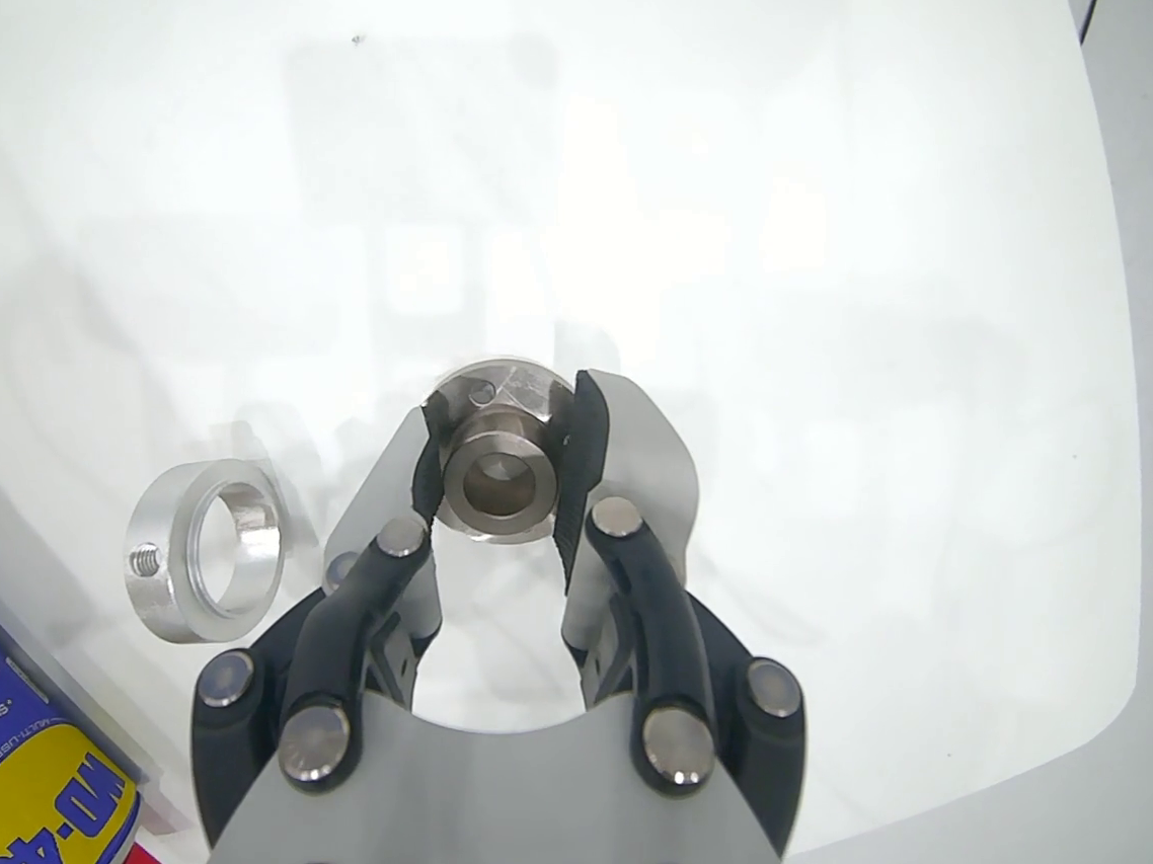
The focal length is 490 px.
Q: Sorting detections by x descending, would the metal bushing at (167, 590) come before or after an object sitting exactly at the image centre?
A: After
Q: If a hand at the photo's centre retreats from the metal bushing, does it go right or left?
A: Right
